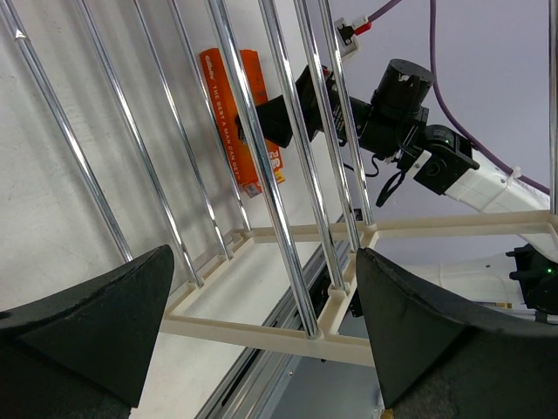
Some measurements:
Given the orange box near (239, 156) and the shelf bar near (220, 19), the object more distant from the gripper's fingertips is the orange box.
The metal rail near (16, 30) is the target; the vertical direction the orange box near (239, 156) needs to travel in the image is up.
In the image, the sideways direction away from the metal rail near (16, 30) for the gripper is right.
